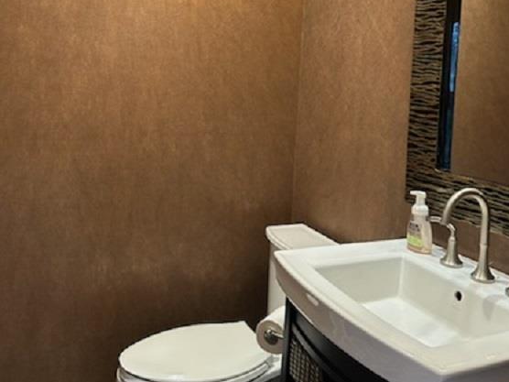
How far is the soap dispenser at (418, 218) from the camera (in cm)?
153.0
